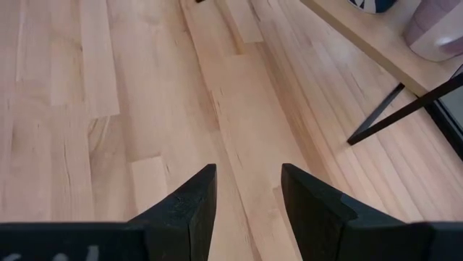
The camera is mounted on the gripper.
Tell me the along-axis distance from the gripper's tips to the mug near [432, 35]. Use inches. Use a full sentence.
Along the tool axis, the mug near [432, 35] sits beyond the tool tip by 6.7 in.
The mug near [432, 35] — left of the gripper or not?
no
